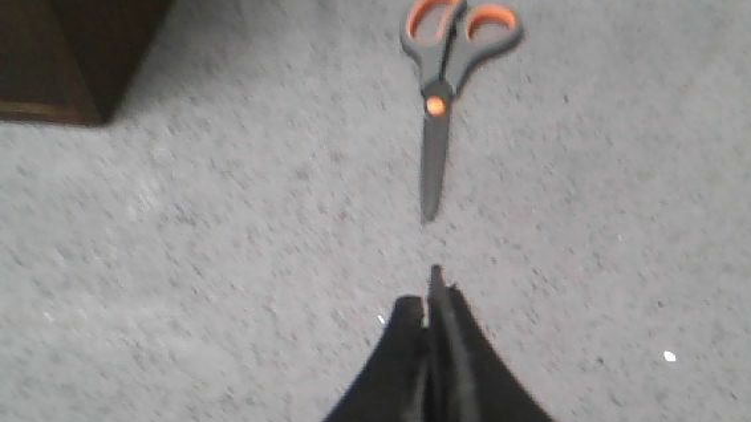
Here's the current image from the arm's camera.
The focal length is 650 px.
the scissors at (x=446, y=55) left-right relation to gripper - Right
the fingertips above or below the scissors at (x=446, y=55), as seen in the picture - Below
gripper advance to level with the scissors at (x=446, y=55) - 32 centimeters
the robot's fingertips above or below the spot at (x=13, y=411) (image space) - Above
